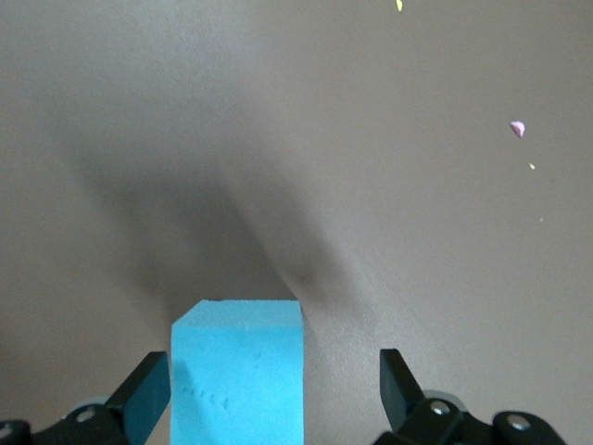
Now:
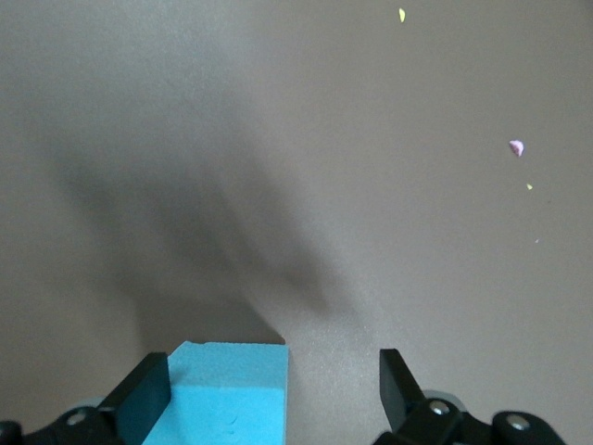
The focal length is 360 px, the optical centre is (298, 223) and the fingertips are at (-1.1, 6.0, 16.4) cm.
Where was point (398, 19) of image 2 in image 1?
[396, 10]
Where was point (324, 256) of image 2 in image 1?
[331, 241]
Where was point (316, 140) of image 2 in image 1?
[320, 130]
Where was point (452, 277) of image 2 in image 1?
[457, 257]
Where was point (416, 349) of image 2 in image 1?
[423, 327]
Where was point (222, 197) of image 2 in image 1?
[233, 189]
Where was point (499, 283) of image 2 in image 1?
[504, 261]
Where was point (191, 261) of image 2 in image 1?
[206, 249]
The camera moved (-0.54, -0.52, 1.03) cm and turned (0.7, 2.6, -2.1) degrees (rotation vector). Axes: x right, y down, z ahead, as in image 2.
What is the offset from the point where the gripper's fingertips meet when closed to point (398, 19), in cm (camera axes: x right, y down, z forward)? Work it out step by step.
In image 1: (396, 10)
Lens distortion: small, but the parallax is too slight for a reliable depth
Depth ≈ 21.5 cm
Right of the camera ≈ 6.1 cm
Down from the camera ≈ -12.3 cm
From the fingertips = (right, down, depth) − fingertips = (6.1, -12.3, 21.5) − (-1.1, 6.0, 16.4) = (7.2, -18.3, 5.1) cm
Is that point where the fingertips would close? no
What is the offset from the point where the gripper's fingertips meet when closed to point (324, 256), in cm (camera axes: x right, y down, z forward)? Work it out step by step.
In image 1: (331, 241)
Lens distortion: small
With the camera's turn undone = (331, 241) rotated by (-0.7, -2.6, 2.1) degrees = (314, 246)
Disparity in x = 314 − 324 = -10 px
Pixels from centre = 314 − 298 = 16 px
Depth = (focal length × move right − pixels from centre × move ahead) ÷ disparity = (360 × (-0.54) − 16 × 1.03) ÷ (-10) = (-194.4 − 16.48) ÷ (-10) = -210.88 ÷ (-10) = 21.1 cm
Right of the camera = (x − centre x) × depth ÷ focal length = (324 − 298) × 21.1 ÷ 360 = 1.5 cm
Down from the camera = (y − centre y) × depth ÷ focal length = (256 − 223) × 21.1 ÷ 360 = 1.9 cm
From the fingertips = (right, down, depth) − fingertips = (1.5, 1.9, 21.1) − (-1.1, 6.0, 16.4) = (2.6, -4.1, 4.7) cm
Is that point where the fingertips would close? no
